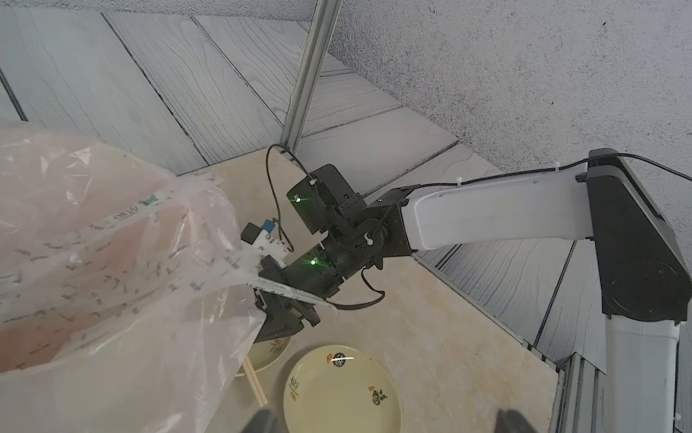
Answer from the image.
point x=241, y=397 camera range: 18.6 inches.
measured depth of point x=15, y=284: 11.6 inches.
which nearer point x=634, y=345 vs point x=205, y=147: Point x=634, y=345.
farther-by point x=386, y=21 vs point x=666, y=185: 5.8 inches.
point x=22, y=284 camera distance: 11.7 inches.
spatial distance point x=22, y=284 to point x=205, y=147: 17.8 inches.
